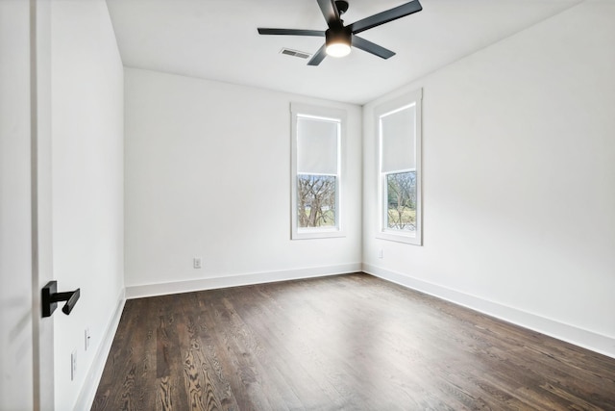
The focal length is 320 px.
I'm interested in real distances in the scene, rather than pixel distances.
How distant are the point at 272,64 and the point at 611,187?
11.0 ft

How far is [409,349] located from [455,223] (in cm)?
174

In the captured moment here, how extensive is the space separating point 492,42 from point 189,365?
3.96 metres

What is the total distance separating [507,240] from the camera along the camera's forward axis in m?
3.13

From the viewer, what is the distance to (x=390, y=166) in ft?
15.4

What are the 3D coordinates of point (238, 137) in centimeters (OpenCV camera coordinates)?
(-93, -93, 435)

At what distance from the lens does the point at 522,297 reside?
301 centimetres

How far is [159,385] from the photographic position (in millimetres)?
2012

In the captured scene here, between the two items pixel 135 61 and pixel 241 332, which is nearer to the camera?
pixel 241 332

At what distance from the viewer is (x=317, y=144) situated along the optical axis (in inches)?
195

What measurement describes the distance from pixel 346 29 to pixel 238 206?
102 inches

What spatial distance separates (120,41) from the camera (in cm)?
319

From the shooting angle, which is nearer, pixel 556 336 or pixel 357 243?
pixel 556 336

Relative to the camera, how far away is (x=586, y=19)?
255 centimetres

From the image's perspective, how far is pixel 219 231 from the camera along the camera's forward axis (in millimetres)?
4230

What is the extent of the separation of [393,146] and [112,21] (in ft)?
11.7

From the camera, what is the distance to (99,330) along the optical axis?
2.22m

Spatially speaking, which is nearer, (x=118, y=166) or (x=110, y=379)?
(x=110, y=379)

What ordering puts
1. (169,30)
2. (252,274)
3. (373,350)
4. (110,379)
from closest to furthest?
(110,379), (373,350), (169,30), (252,274)

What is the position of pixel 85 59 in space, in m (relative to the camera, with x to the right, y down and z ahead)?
(-1.28, -0.84, 1.84)

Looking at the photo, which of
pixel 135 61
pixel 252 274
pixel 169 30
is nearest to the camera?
pixel 169 30

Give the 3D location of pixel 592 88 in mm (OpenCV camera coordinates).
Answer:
(2255, -928, 2529)

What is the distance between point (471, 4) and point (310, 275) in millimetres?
3720
